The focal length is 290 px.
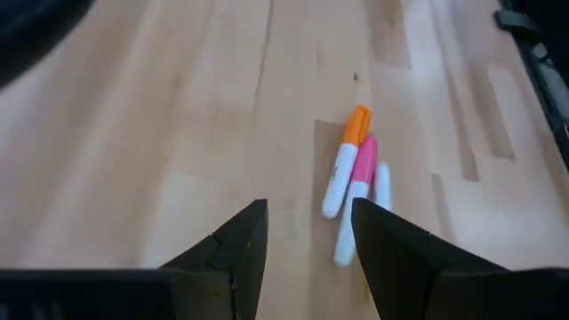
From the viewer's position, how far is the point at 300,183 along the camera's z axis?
0.593 feet

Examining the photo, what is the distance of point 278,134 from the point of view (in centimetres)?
19.3

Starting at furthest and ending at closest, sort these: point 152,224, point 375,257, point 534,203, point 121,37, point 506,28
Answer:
point 506,28 > point 534,203 > point 121,37 > point 152,224 > point 375,257

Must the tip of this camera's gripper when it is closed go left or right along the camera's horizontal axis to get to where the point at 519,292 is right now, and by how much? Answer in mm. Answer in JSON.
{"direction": "right", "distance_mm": 22}

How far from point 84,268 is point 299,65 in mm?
187

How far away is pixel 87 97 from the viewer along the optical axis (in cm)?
17.1

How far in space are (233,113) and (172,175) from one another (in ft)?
0.19

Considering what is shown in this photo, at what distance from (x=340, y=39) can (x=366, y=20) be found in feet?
0.15

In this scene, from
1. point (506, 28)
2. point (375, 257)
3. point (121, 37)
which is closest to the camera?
point (375, 257)

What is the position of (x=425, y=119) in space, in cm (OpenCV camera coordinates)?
(11.3, -3.5, 23.2)

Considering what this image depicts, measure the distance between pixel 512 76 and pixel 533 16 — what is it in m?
0.12

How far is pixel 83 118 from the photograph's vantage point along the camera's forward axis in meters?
0.17

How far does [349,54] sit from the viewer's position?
0.800 feet

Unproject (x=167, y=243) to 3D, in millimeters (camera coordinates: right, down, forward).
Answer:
(-61, 41, 148)

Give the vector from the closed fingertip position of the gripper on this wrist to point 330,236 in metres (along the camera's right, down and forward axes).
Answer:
(0.016, 0.025, 0.061)

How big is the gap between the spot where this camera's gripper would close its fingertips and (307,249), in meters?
0.06

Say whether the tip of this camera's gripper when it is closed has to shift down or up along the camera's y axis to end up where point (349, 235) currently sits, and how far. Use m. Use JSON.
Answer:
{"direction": "down", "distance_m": 0.023}

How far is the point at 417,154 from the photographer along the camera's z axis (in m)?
0.21

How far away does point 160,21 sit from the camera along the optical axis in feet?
0.69

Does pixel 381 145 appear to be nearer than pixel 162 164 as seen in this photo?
No

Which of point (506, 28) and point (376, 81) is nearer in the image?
point (376, 81)

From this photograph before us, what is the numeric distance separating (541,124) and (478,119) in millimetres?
75

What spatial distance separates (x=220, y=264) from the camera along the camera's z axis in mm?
60

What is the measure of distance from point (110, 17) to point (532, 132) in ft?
1.18

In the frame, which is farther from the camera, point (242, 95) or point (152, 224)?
point (242, 95)

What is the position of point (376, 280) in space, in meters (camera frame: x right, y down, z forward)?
(0.027, 0.035, 0.086)

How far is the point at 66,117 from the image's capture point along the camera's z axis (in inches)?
6.41
